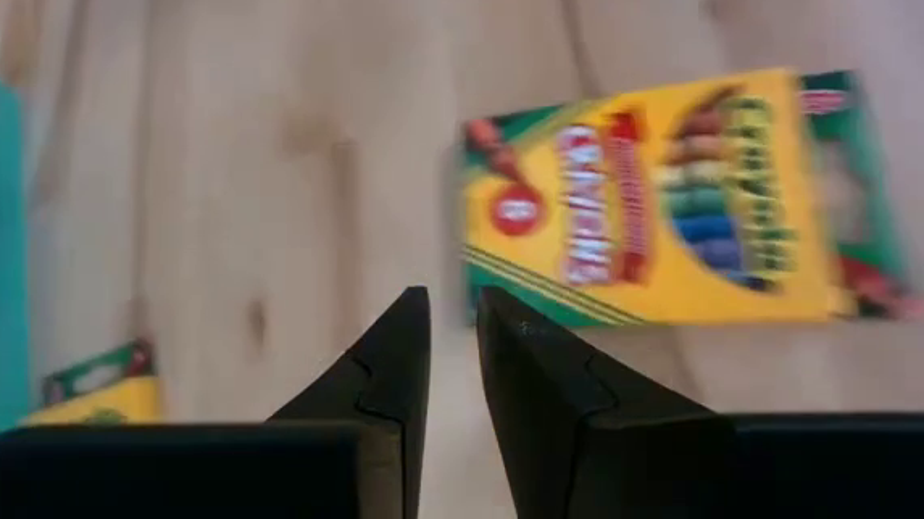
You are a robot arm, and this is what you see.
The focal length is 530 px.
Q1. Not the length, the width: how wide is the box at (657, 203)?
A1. To fit around the box at (657, 203), the fingers should spread 2.8in.

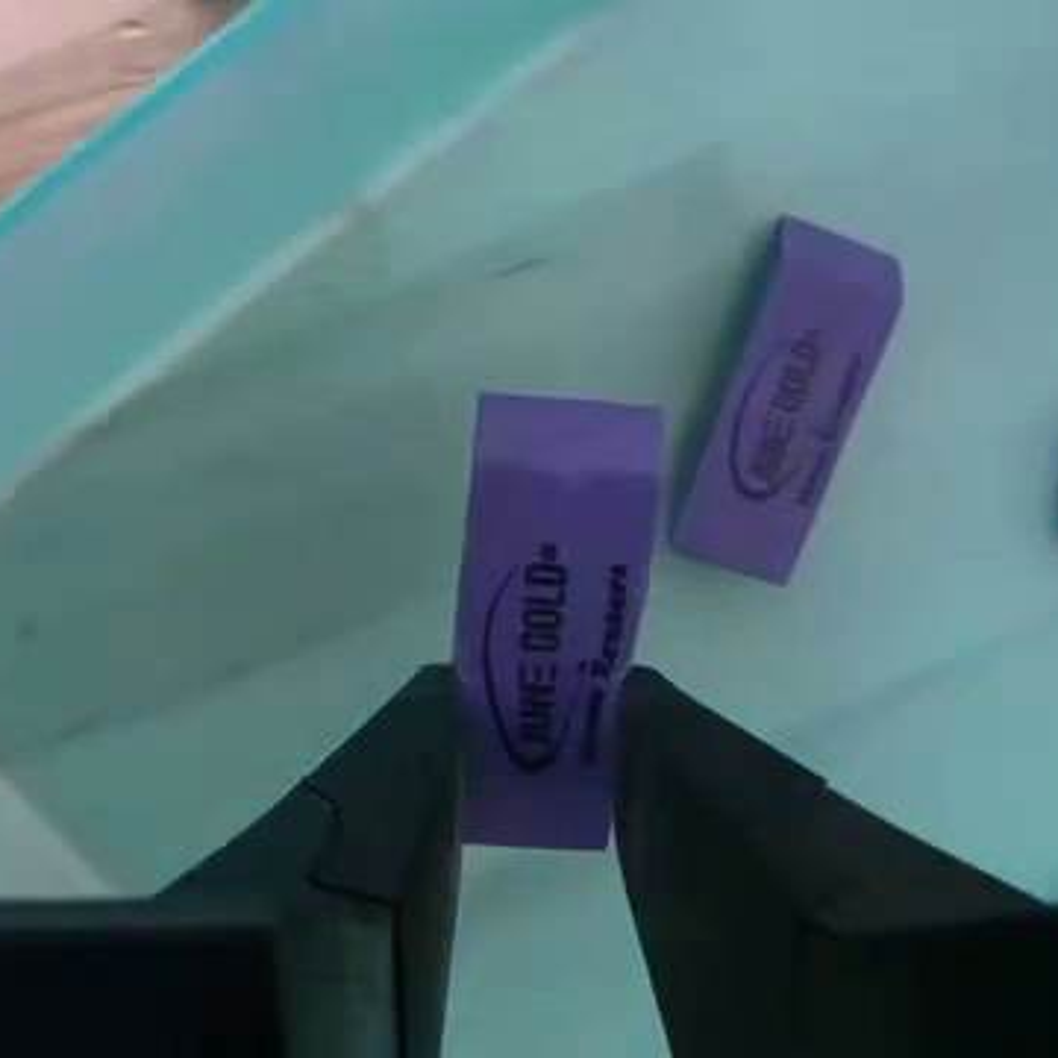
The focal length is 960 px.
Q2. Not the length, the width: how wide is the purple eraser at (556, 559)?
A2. To fit around the purple eraser at (556, 559), the fingers should spread 0.7in.

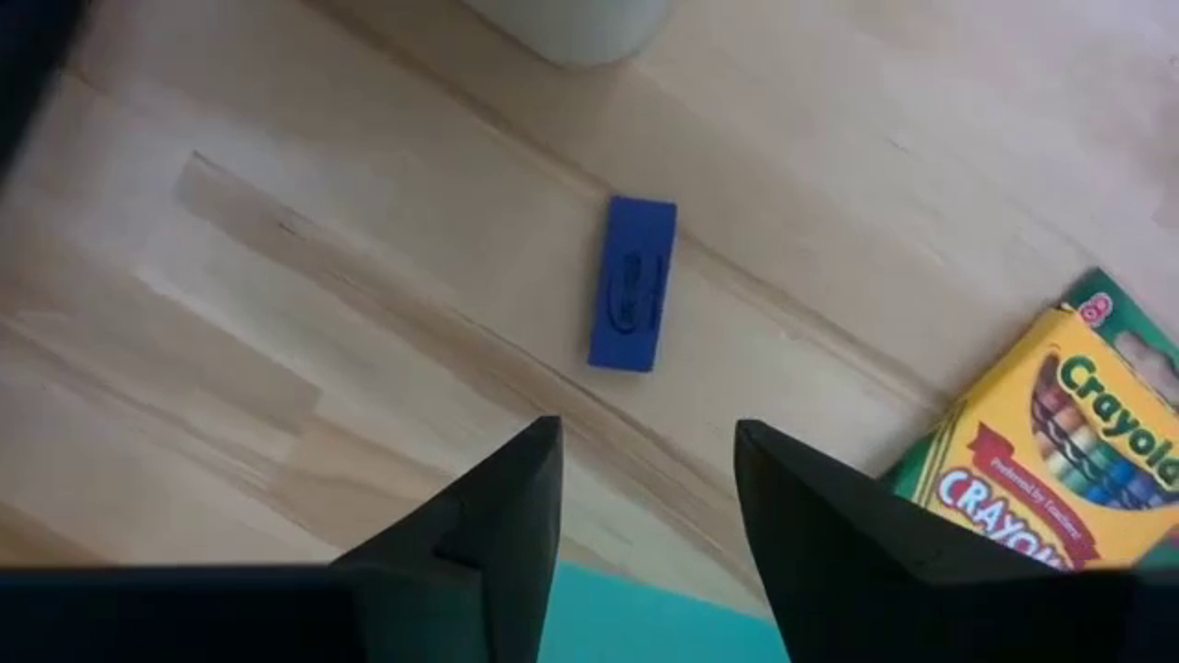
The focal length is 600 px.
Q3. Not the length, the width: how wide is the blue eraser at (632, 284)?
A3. To fit around the blue eraser at (632, 284), the fingers should spread 0.8in.

